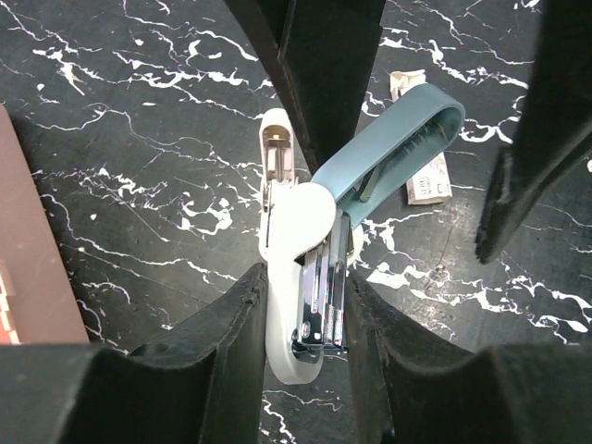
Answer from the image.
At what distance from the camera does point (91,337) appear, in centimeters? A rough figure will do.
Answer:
30 cm.
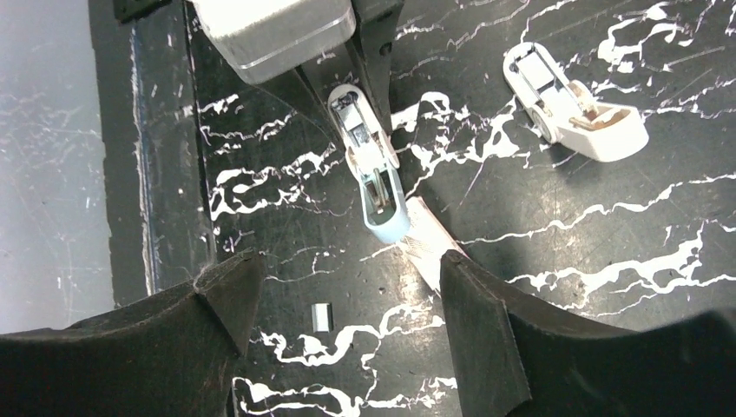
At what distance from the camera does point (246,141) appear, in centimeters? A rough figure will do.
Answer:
32 cm.
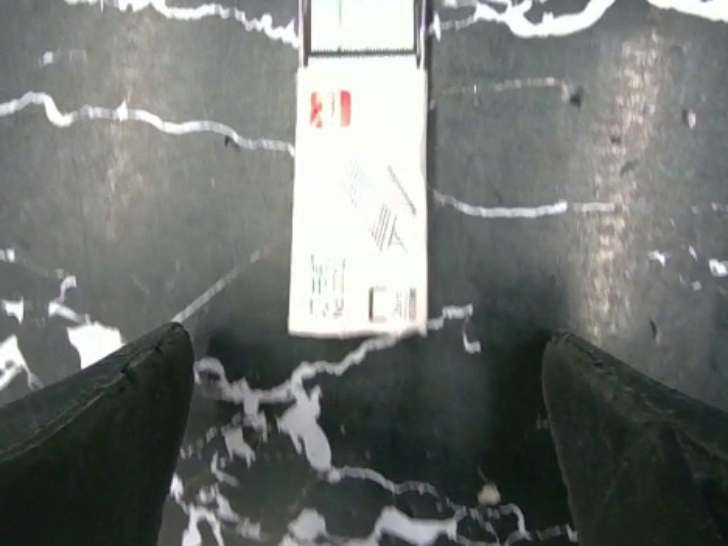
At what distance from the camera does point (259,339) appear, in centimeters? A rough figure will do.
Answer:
16 cm.
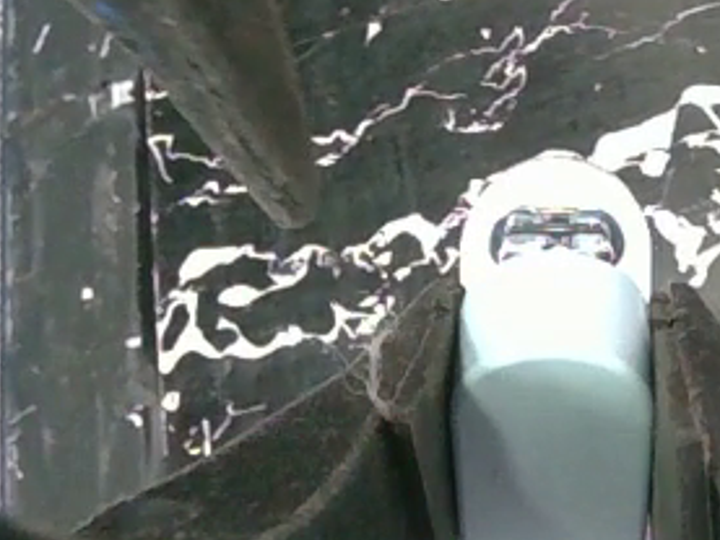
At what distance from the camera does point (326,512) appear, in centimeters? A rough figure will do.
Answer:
8 cm.
